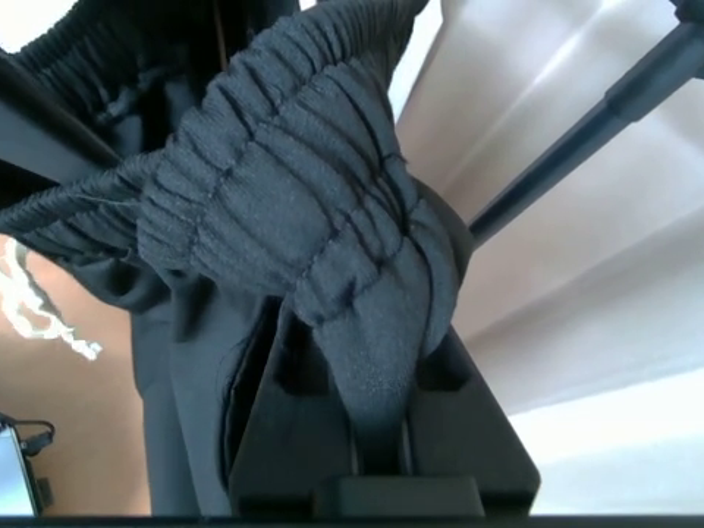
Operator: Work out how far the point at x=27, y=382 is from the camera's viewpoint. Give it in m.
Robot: 1.068 metres
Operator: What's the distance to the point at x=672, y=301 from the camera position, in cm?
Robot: 49.7 centimetres
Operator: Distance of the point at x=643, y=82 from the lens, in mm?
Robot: 239 millimetres
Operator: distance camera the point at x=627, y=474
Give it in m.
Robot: 0.653 metres
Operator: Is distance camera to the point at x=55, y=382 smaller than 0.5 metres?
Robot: no
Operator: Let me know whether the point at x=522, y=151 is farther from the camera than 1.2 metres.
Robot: no
